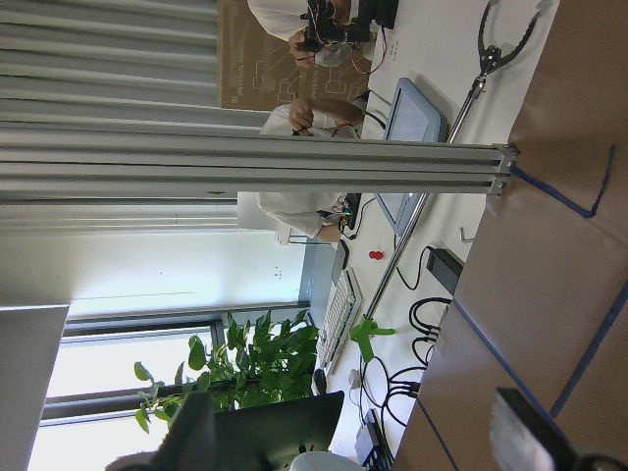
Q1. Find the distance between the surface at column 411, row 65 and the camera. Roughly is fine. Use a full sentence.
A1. The surface at column 411, row 65 has a depth from the camera of 100 cm.

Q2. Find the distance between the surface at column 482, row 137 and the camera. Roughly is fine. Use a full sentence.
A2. The surface at column 482, row 137 has a depth from the camera of 78 cm.

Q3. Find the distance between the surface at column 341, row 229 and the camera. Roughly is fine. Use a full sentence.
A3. The surface at column 341, row 229 has a depth from the camera of 139 cm.

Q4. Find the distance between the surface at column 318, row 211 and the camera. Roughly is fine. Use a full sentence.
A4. The surface at column 318, row 211 has a depth from the camera of 178 cm.

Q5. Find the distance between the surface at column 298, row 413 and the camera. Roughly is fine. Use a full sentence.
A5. The surface at column 298, row 413 has a depth from the camera of 106 cm.

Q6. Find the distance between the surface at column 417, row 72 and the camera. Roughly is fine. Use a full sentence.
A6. The surface at column 417, row 72 has a depth from the camera of 98 cm.

